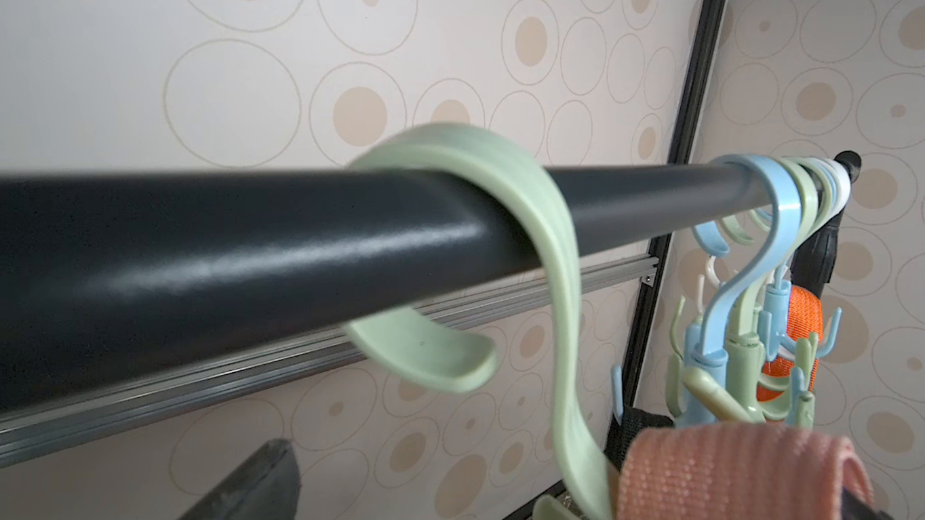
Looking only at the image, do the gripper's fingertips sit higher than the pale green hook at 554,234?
no
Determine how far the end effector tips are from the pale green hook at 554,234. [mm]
51
